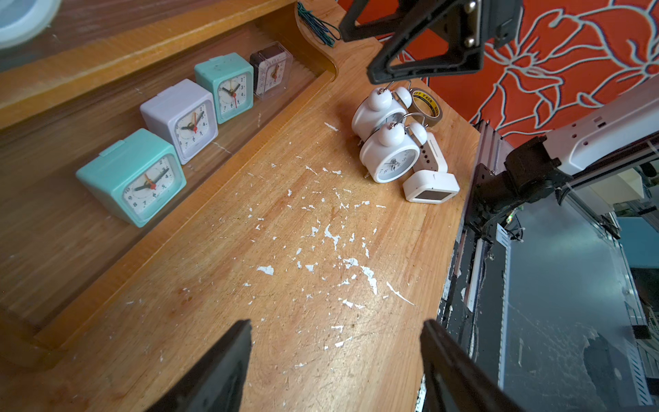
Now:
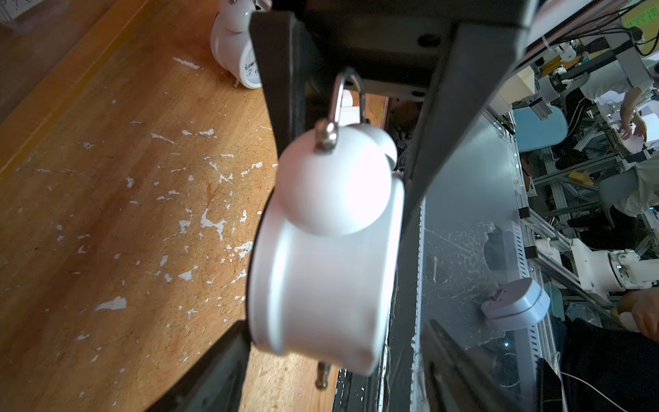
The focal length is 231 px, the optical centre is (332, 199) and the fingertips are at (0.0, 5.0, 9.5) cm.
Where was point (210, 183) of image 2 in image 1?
[334, 207]
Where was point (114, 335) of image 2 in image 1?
[263, 291]
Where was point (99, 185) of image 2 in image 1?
[274, 190]
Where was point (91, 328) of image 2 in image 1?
[252, 281]
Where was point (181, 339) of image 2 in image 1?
[299, 314]
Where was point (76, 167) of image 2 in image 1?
[265, 176]
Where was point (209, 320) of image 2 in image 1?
[318, 308]
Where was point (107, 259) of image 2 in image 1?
[269, 238]
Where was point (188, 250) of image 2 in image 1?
[314, 249]
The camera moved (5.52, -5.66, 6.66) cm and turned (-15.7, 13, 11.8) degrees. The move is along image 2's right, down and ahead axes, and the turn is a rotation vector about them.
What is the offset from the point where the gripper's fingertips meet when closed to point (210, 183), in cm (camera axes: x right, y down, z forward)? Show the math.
Same point in image 1: (334, 207)
Lens distortion: small
With the camera's turn undone = (334, 207) rotated by (15.7, -13, -11.8) degrees = (275, 147)
Disparity in x = 275 − 210 = 65 px
Pixels from centre = 275 − 332 = -57 px
Depth = (focal length × move right − pixels from centre × move ahead) ÷ disparity = (231 × 5.52 − (-57) × 6.66) ÷ 65 = (1275.12 − (-379.62)) ÷ 65 = 1654.74 ÷ 65 = 25.5 cm
Right of the camera ≈ -13.5 cm
Down from the camera ≈ -1.6 cm
From the fingertips = (right, down, depth) − fingertips = (-13.5, -1.6, 25.5) − (0.0, 5.0, 9.5) = (-13.5, -6.6, 16.0) cm
Between the fingers? no
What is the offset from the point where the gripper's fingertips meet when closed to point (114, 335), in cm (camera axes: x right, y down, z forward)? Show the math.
Same point in image 1: (263, 291)
Lens distortion: small
With the camera's turn undone = (263, 291) rotated by (15.7, -13, -11.8) degrees = (224, 246)
Disparity in x = 224 − 114 = 110 px
Pixels from centre = 224 − 332 = -108 px
Depth = (focal length × move right − pixels from centre × move ahead) ÷ disparity = (231 × 5.52 − (-108) × 6.66) ÷ 110 = (1275.12 − (-719.28)) ÷ 110 = 1994.4 ÷ 110 = 18.1 cm
Right of the camera ≈ -17.2 cm
Down from the camera ≈ 9.9 cm
From the fingertips = (right, down, depth) − fingertips = (-17.2, 9.9, 18.1) − (0.0, 5.0, 9.5) = (-17.2, 4.9, 8.6) cm
Between the fingers? no
